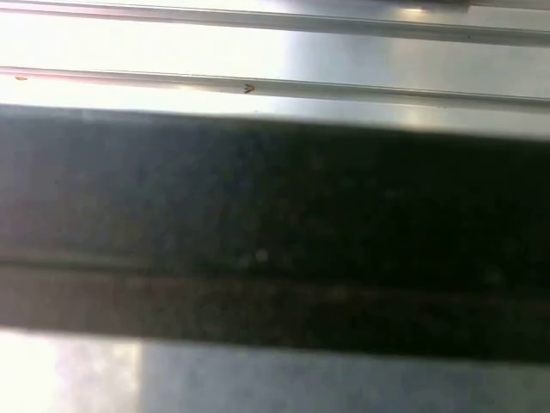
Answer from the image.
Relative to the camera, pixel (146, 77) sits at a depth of 19.8 cm.
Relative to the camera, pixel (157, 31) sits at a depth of 19.9 cm.
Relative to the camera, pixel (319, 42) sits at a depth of 19.9 cm.
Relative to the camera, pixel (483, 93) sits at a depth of 19.7 cm.
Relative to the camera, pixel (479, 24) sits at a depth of 19.8 cm.
